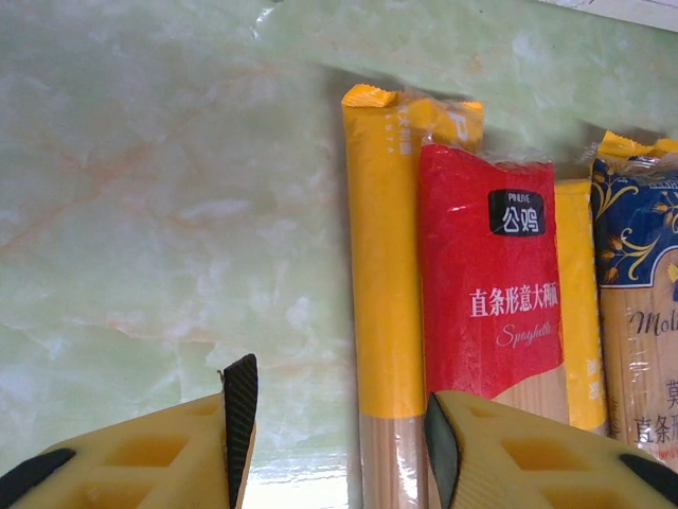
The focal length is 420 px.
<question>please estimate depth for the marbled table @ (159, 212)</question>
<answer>~0.181 metres</answer>
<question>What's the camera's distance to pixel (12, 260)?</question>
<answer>~0.162 metres</answer>
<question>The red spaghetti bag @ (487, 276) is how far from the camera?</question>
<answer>~0.178 metres</answer>
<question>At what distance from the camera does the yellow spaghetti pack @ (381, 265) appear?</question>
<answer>~0.190 metres</answer>
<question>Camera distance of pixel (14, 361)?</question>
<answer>~0.160 metres</answer>
